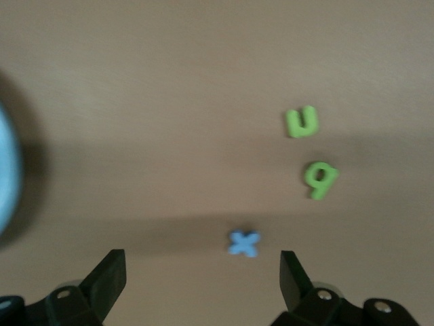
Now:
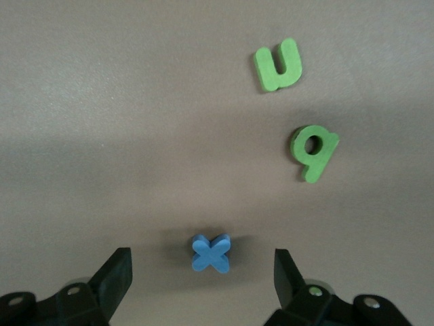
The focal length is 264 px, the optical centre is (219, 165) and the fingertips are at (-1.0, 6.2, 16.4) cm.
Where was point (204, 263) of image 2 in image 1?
[238, 249]
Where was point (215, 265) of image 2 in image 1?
[246, 250]
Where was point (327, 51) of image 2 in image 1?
[335, 116]
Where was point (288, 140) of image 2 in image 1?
[303, 169]
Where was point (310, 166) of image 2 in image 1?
[317, 188]
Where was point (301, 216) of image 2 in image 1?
[308, 222]
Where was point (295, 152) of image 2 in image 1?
[307, 178]
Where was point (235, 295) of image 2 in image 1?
[257, 274]
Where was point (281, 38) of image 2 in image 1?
[305, 104]
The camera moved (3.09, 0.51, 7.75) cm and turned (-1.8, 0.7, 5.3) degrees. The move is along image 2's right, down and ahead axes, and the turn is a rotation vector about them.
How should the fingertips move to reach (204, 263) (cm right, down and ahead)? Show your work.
Match in image 1: (238, 249)
Lens distortion: small
Without the rotation = (238, 249) rotated by (1.8, -0.7, -5.3) degrees = (242, 238)
Shift in x = 242 - 204 = 38 px
Pixels from centre = 242 - 219 = 23 px
Depth = (focal length * move right - pixels from centre * move ahead) / shift = (264 * 3.09 - 23 * 7.75) / 38 = (815.76 - 178.25) / 38 = 637.51 / 38 = 16.8 cm
Right of the camera = (x - centre x) * depth / focal length = (204 - 219) * 16.8 / 264 = -1.0 cm
Down from the camera = (y - centre y) * depth / focal length = (263 - 165) * 16.8 / 264 = 6.2 cm
Offset = (right, down, depth) - fingertips = (-1.0, 6.2, 16.8) - (-1.0, 6.2, 16.4) = (0.0, 0.0, 0.4) cm
Would closing now pinch that exact spot? yes
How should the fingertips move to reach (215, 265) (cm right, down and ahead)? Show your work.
Match in image 1: (246, 250)
Lens distortion: small
Without the rotation = (246, 250) rotated by (1.8, -0.7, -5.3) degrees = (250, 238)
Shift in x = 250 - 215 = 35 px
Pixels from centre = 250 - 219 = 31 px
Depth = (focal length * move right - pixels from centre * move ahead) / shift = (264 * 3.09 - 31 * 7.75) / 35 = (815.76 - 240.25) / 35 = 575.51 / 35 = 16.4 cm
Right of the camera = (x - centre x) * depth / focal length = (215 - 219) * 16.4 / 264 = -0.2 cm
Down from the camera = (y - centre y) * depth / focal length = (265 - 165) * 16.4 / 264 = 6.2 cm
Offset = (right, down, depth) - fingertips = (-0.2, 6.2, 16.4) - (-1.0, 6.2, 16.4) = (0.8, 0.0, 0.0) cm
Would closing now pinch that exact spot? yes
